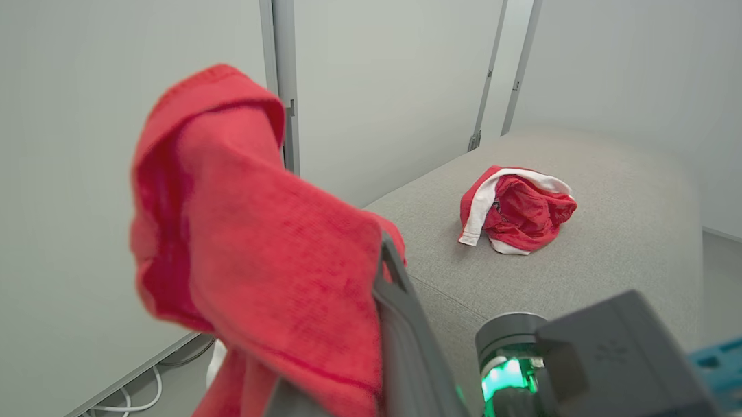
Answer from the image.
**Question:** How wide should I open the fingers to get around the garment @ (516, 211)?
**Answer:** Approximately 12.6 centimetres

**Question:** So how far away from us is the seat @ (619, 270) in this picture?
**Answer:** Approximately 47.1 centimetres

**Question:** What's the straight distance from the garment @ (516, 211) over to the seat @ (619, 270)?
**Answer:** Approximately 16.7 centimetres

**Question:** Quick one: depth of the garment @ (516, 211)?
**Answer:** Approximately 48.8 centimetres

